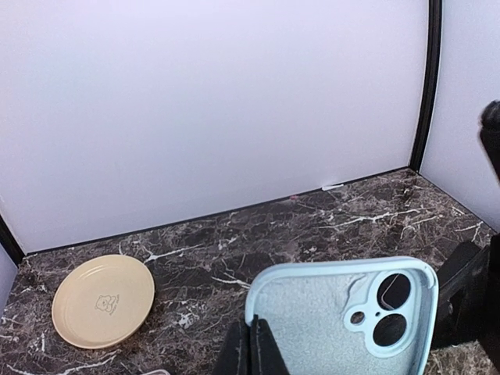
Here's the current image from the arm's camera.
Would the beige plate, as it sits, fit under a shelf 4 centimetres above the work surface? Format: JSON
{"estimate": true}

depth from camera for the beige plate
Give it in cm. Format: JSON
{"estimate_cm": 39.6}

